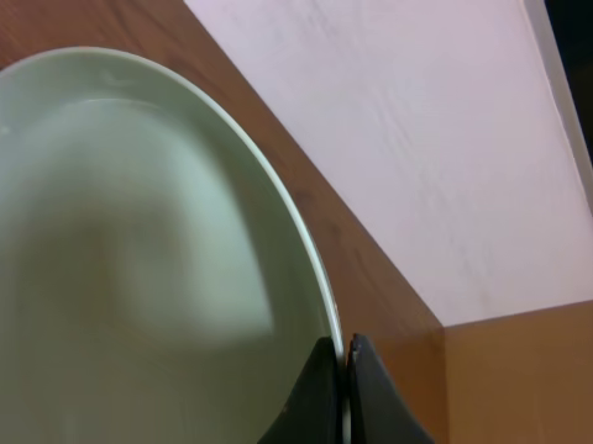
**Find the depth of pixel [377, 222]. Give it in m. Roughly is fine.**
Close to 0.74m.

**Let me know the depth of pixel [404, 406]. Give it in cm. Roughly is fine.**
About 6cm from the camera.

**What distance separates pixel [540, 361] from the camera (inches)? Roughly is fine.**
I'd estimate 29in.

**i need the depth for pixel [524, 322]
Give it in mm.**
The camera is 814mm from pixel [524, 322].

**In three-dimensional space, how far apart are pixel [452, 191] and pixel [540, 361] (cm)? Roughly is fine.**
Straight line: 40cm.

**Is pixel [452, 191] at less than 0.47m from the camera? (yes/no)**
no

